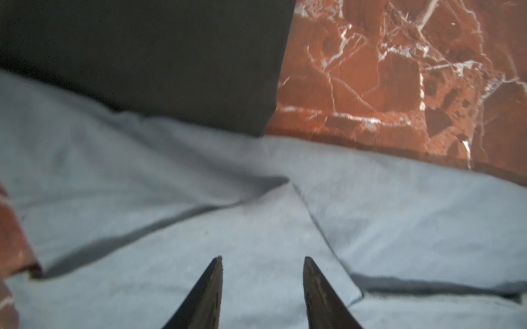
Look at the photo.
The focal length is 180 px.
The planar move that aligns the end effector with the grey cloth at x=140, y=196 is 7.6 centimetres left and 1.8 centimetres up.
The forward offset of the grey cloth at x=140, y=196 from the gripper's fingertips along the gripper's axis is 3.4 centimetres.
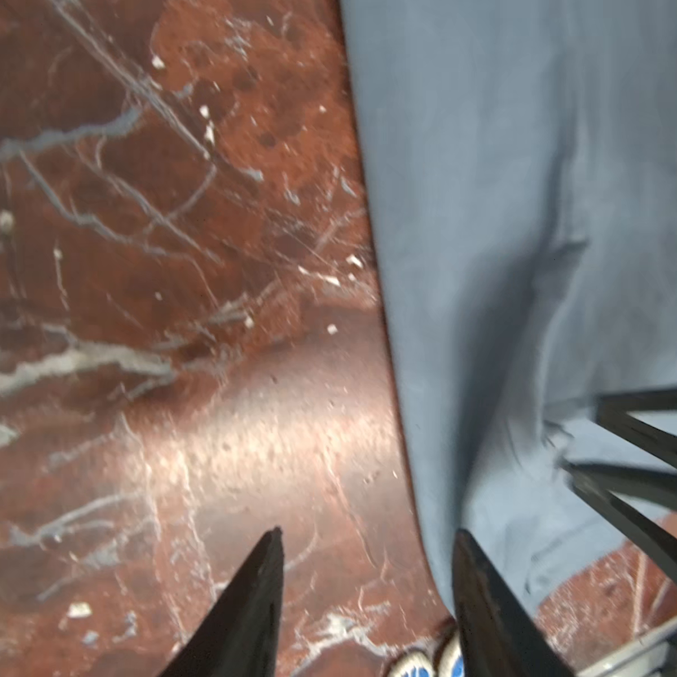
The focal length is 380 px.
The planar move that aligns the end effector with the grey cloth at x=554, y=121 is 8.4 centimetres right and 9.2 centimetres up.
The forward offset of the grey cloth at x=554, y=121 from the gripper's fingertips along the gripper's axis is 12.4 centimetres.
